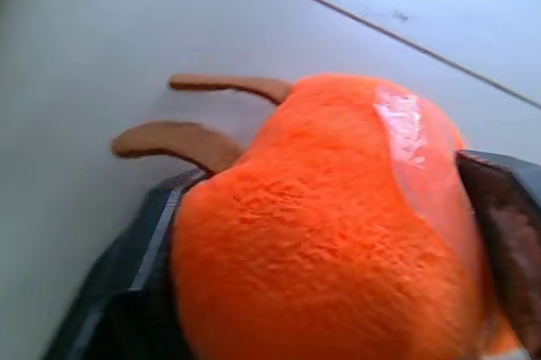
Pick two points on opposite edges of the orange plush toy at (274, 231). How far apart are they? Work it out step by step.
Real span ≈ 5.7 cm
Opposite edges: (172, 259), (459, 183)
Apparent span = √((459 - 172)² + (259 - 183)²) = 297 px
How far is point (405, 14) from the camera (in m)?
0.185
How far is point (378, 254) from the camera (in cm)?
6.6
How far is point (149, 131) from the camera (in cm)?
10.9
